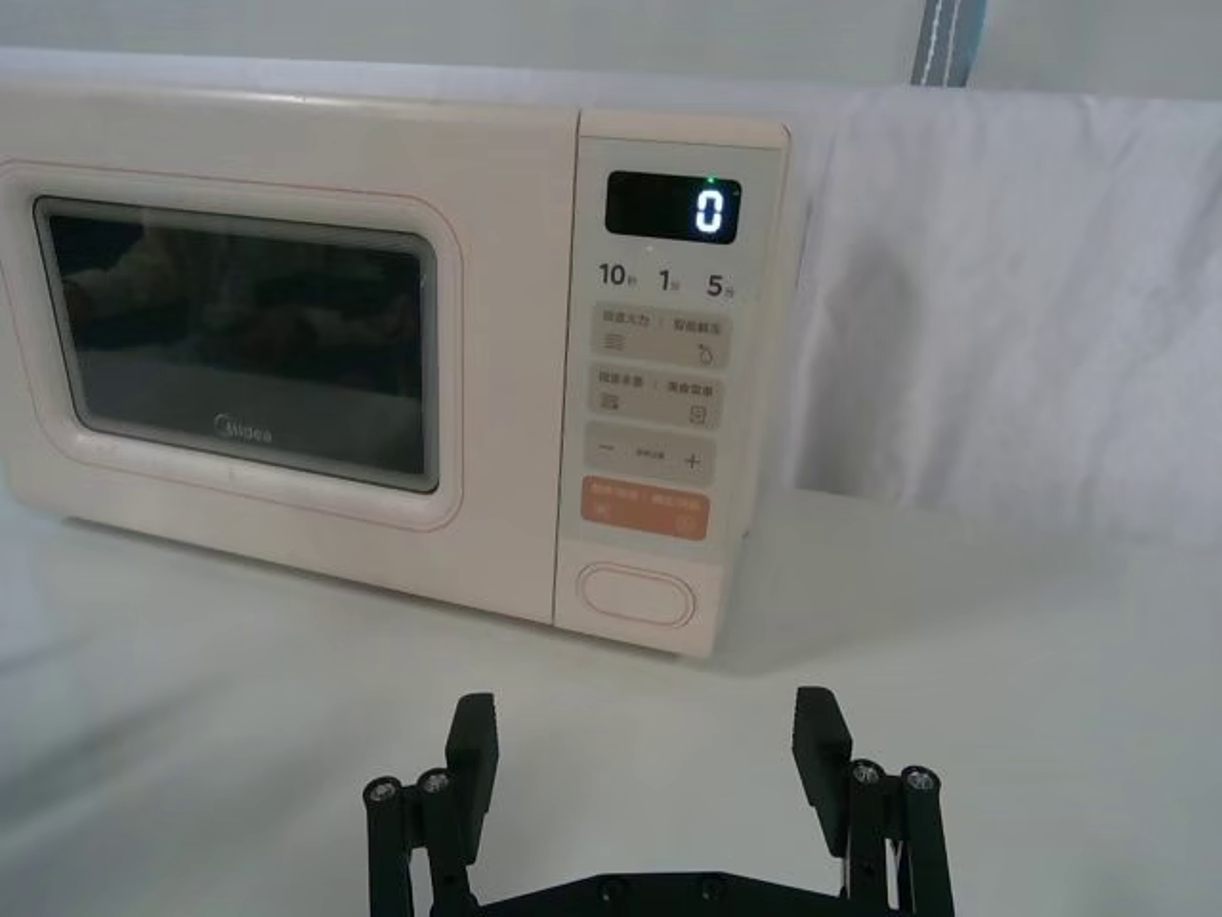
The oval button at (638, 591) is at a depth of 36 cm.
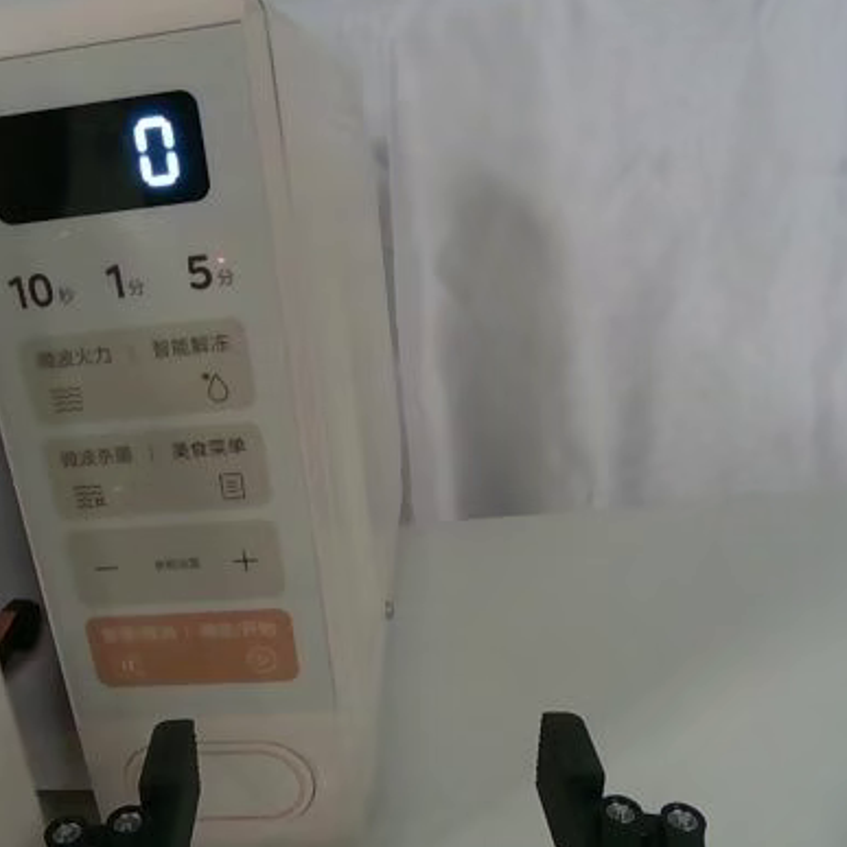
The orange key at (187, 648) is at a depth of 24 cm.
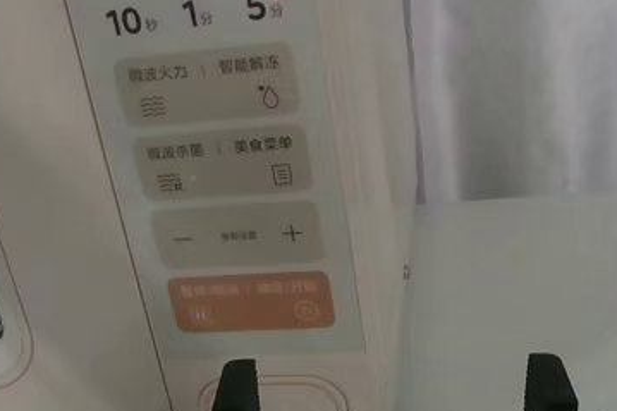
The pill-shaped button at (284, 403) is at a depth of 25 cm.
